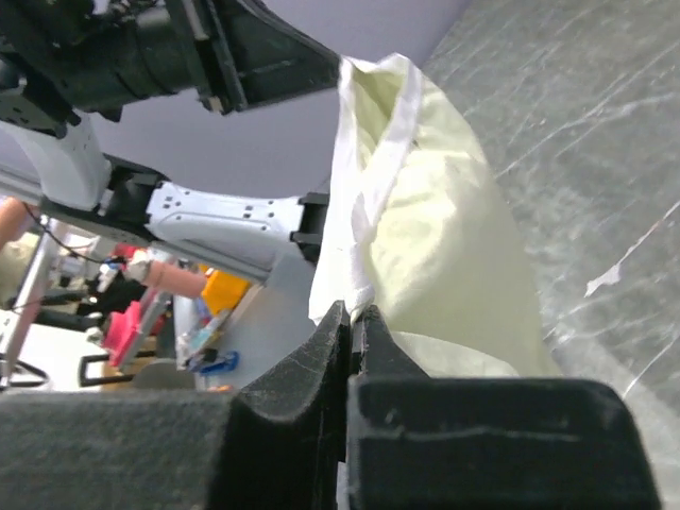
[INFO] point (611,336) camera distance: 36.9 cm
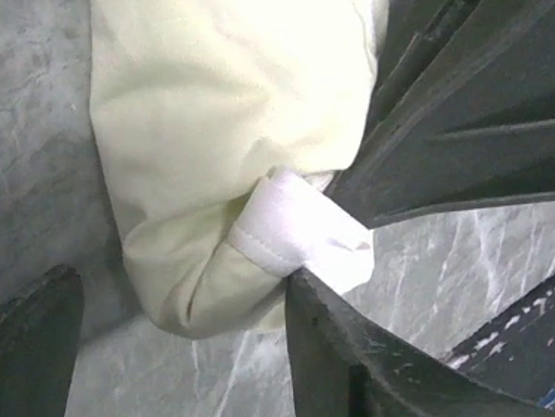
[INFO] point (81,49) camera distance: 13.7 cm
